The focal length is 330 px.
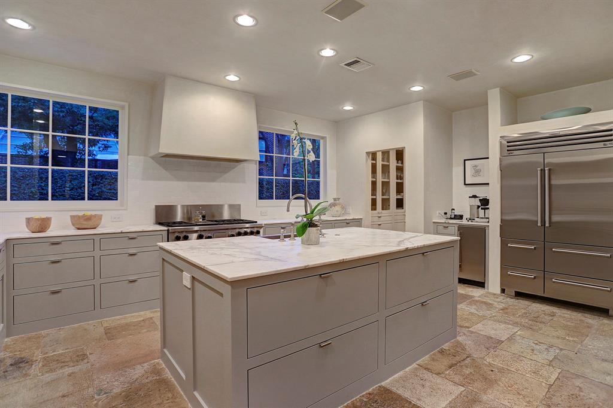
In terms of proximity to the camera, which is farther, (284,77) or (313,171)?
(313,171)

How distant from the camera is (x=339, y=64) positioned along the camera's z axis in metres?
3.43

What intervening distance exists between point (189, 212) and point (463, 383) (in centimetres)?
345

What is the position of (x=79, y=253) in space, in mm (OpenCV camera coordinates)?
(-2159, 476, 3148)

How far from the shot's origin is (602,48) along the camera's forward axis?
9.96 ft

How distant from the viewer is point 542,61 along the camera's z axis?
10.9 ft

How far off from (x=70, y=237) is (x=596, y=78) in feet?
19.1

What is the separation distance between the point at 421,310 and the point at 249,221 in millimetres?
2580

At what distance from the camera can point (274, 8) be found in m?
2.42

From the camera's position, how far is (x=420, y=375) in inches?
87.9

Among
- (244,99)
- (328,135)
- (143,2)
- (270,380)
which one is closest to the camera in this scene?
(270,380)

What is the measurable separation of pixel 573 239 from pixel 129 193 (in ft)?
16.4

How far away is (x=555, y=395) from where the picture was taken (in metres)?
2.02

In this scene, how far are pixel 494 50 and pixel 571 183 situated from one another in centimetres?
169

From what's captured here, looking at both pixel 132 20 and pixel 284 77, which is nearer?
pixel 132 20

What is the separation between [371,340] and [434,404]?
0.49 metres

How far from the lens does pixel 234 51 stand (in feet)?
10.2

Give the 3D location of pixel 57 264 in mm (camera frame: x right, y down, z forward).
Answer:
(-2301, 555, 3049)

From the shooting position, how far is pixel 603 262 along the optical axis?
3369 mm

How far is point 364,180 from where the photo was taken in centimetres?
546

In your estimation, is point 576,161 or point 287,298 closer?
point 287,298

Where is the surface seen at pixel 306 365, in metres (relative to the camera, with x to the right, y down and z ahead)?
(0.00, 0.85, 1.72)

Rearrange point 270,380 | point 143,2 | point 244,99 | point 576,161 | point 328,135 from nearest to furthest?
point 270,380
point 143,2
point 576,161
point 244,99
point 328,135
